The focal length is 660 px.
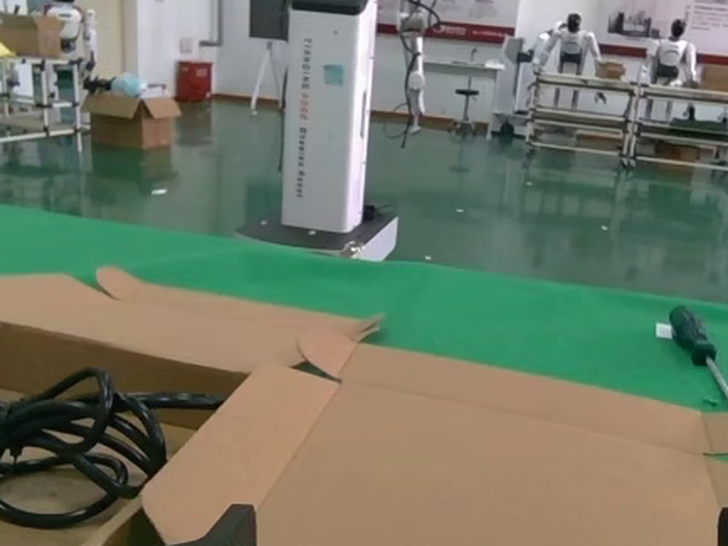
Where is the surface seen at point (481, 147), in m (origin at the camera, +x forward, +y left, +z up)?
(5.949, -1.082, 1.160)

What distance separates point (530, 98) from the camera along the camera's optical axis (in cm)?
591.8

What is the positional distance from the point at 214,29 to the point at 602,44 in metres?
3.972

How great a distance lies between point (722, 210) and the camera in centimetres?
440.2

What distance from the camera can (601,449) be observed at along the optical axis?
1.397ft

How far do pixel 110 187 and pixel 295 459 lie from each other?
4053 mm

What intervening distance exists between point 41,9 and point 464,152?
351.0cm

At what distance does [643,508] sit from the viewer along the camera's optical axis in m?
0.365

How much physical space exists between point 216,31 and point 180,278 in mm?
6868

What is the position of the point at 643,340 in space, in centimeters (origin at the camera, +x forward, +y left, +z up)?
(65.5, -28.8, -7.0)

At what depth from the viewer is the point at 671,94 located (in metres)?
5.347

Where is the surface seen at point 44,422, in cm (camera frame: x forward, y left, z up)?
(38.8, 17.6, -8.3)

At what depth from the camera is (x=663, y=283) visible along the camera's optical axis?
121.23 inches

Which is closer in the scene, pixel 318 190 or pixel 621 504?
pixel 621 504

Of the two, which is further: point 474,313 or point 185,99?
point 185,99

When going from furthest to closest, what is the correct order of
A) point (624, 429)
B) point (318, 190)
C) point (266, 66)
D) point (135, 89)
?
point (266, 66) > point (135, 89) > point (318, 190) > point (624, 429)

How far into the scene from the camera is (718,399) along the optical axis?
21.46 inches

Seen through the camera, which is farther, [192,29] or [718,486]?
[192,29]

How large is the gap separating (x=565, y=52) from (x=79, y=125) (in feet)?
13.311

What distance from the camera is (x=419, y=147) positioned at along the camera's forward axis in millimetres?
5785

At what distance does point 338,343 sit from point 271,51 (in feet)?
21.803

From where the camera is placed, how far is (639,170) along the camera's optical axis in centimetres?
544.7

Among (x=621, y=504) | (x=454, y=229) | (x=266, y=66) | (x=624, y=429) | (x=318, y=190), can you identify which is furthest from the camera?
(x=266, y=66)
